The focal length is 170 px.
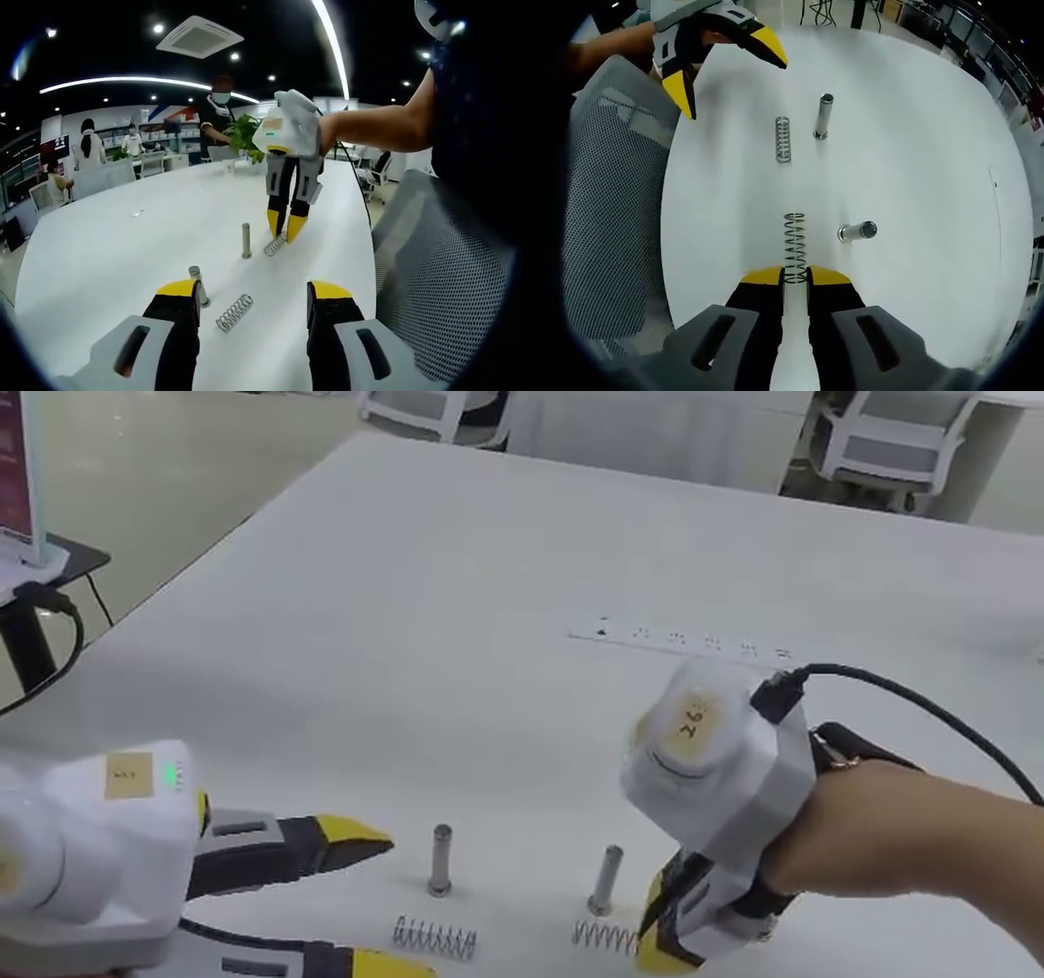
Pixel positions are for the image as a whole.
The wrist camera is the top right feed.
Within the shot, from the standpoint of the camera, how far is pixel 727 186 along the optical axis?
0.18 meters

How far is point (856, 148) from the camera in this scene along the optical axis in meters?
0.18

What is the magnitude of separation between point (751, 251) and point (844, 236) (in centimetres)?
8.9

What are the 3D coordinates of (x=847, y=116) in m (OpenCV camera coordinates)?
(0.074, -0.098, 0.197)

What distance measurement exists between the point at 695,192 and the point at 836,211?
0.16 m

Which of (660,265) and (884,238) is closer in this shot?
(884,238)

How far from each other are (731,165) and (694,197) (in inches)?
2.26

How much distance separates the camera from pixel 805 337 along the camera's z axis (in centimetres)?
12.7

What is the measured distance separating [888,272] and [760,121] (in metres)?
0.23

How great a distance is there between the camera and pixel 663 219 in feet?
0.56

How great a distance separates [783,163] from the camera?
0.595 feet

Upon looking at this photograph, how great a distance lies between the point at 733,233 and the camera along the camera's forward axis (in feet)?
0.53

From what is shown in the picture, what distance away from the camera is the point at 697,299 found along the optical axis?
0.14 meters

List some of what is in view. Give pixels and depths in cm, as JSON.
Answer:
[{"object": "loose spring", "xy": [783, 139], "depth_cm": 19.0}, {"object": "gripped spring", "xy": [793, 240], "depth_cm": 15.8}]

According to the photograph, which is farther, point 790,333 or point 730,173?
point 730,173

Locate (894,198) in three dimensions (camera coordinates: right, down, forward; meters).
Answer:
(0.115, 0.005, 0.164)

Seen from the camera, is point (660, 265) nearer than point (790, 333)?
No

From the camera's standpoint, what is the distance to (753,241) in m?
0.16
